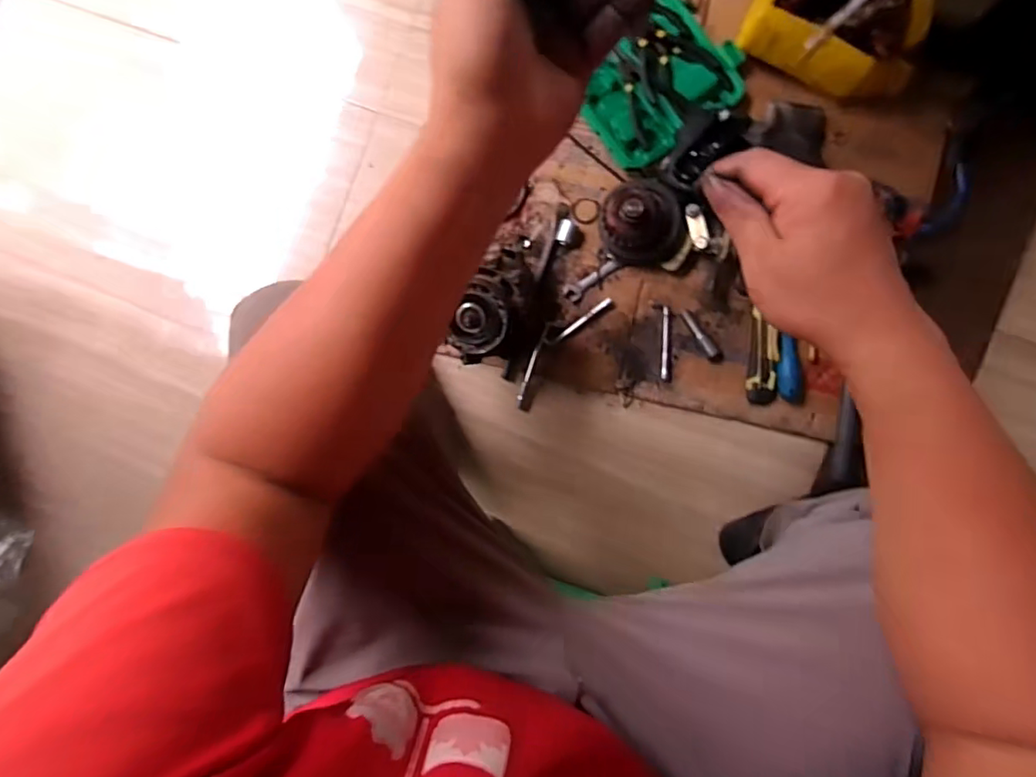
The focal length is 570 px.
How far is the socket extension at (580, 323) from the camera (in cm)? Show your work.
Endpoints: (553, 341), (613, 300)
Real size ≈ 10.4 cm
Size in pixels = √((613 - 553)² + (341 - 300)²) = 73 px
Distance = focal length × real size / size in pixels = 570 × 10.4 / 73 = 81.2 cm
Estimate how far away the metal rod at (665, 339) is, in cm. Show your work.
Endpoints: (667, 305), (665, 383)
Real size ≈ 11.0 cm
Size in pixels = √((667 - 665)² + (383 - 305)²) = 78 px
Distance = focal length × real size / size in pixels = 570 × 11.0 / 78 = 80.4 cm
